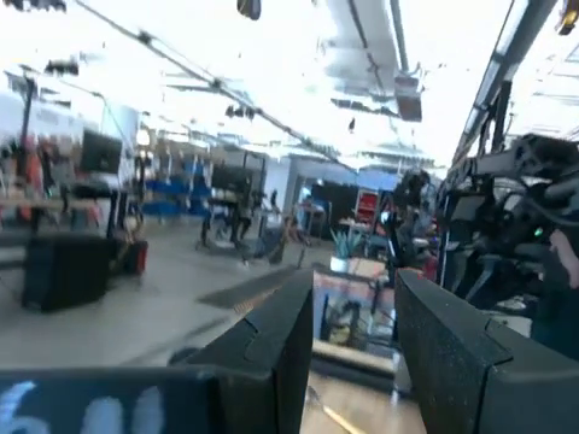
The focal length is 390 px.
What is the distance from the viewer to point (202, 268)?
214.84 inches

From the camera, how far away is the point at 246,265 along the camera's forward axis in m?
6.051

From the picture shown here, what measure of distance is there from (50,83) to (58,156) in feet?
4.852

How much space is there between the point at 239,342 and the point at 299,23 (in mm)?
4804

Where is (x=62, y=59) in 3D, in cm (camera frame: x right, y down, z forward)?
(-270.3, -188.3, 490.1)

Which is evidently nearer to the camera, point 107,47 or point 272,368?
point 272,368

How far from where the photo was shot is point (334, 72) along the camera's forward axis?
17.238ft

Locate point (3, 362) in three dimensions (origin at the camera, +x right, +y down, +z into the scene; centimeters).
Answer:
(-165.1, 84.4, 238.7)

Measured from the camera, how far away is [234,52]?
5181mm

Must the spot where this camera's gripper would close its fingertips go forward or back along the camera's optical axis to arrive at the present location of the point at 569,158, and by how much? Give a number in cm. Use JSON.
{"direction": "forward", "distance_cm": 36.2}

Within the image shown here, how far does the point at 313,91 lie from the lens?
19.099 ft

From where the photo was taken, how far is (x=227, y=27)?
4661 millimetres

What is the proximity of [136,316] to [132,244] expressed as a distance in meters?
1.333

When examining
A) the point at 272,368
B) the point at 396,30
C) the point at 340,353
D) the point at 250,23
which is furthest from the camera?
the point at 250,23

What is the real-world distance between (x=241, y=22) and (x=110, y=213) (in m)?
2.641

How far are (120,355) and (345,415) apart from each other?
246.1cm

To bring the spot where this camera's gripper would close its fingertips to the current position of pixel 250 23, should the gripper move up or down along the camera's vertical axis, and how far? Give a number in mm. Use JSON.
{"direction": "up", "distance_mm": 2225}

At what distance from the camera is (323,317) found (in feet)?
6.401

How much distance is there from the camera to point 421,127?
221.39 inches

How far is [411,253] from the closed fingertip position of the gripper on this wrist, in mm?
1827

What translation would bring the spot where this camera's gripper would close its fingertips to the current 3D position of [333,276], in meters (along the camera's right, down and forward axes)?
(0.207, 0.281, 1.852)

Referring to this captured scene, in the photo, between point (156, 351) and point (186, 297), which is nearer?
point (156, 351)

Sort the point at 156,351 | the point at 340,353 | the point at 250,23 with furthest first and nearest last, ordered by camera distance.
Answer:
the point at 250,23 → the point at 156,351 → the point at 340,353

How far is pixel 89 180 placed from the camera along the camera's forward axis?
422.7 cm

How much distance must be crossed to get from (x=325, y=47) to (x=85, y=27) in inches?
110.93

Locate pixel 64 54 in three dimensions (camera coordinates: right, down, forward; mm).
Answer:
(-2681, -1946, 4913)

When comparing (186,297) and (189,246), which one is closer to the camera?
(186,297)
